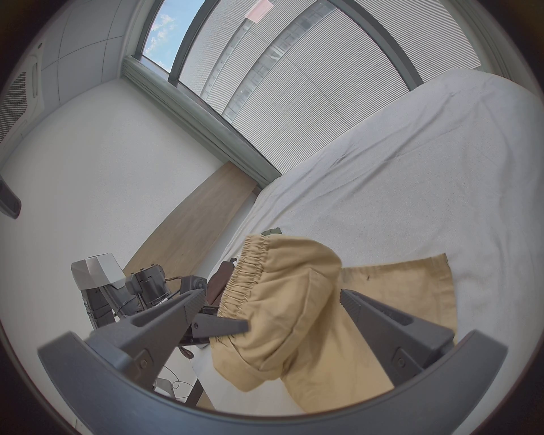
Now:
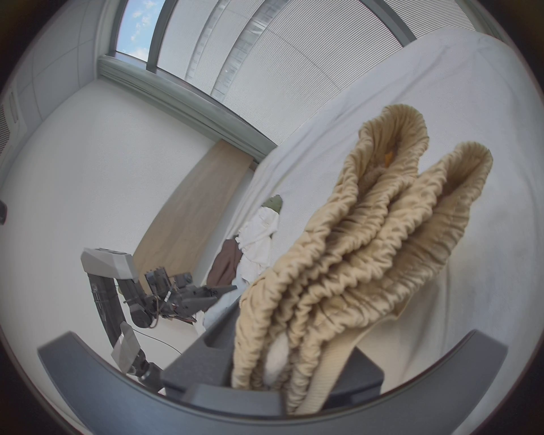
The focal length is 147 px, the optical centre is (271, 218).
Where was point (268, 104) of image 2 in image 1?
[278, 135]
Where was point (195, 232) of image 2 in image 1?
[193, 248]
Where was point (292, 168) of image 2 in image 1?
[294, 203]
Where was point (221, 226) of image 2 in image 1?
[219, 246]
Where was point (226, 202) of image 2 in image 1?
[227, 223]
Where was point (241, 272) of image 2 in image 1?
hidden
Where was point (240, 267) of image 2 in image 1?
hidden
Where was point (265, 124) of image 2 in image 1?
[273, 153]
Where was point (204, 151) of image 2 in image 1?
[212, 171]
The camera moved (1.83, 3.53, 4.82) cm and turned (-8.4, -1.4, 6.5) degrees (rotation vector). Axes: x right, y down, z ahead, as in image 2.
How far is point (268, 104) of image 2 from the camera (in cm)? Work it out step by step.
Match in image 1: (278, 135)
Lens distortion: too large to triangulate
Depth by eye: about 103.5 cm
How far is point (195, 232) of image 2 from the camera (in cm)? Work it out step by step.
Match in image 1: (193, 248)
Lens distortion: too large to triangulate
Depth by eye: about 93.9 cm
